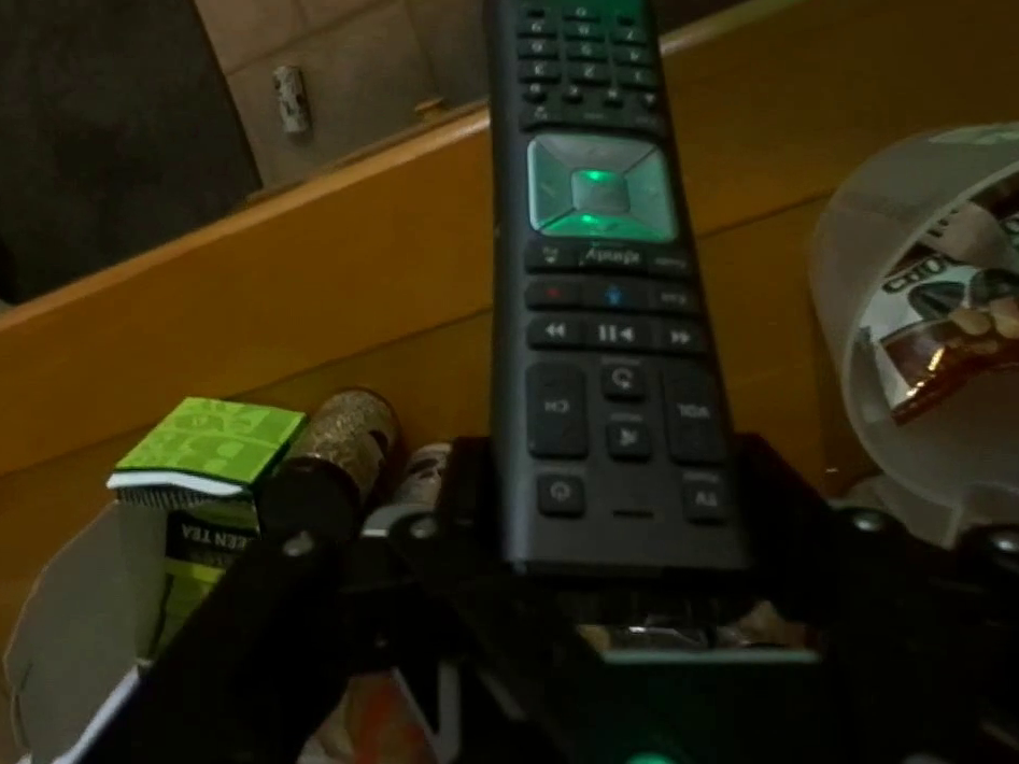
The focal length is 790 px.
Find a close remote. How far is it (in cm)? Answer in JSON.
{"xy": [609, 405], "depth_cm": 14.6}
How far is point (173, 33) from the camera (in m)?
1.269
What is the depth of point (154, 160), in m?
1.345
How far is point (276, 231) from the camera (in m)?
0.404
